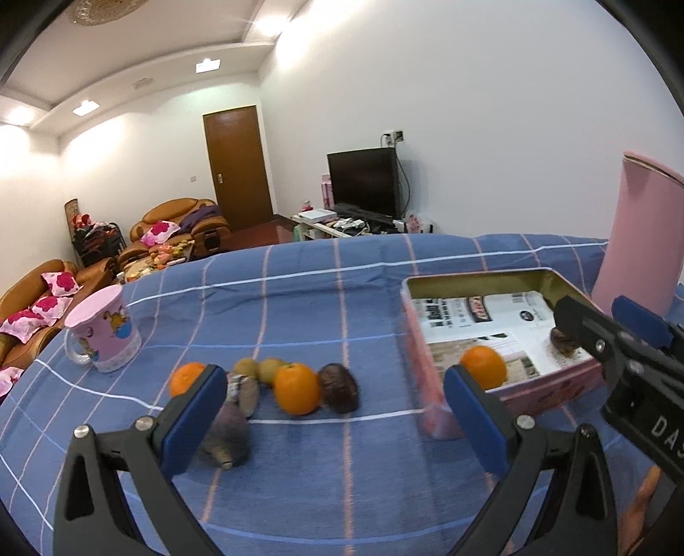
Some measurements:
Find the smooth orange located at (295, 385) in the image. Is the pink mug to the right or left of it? left
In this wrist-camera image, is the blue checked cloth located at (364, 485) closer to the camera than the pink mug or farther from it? closer
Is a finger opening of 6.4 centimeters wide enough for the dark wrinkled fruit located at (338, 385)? yes
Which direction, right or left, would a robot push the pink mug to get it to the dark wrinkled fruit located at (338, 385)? right
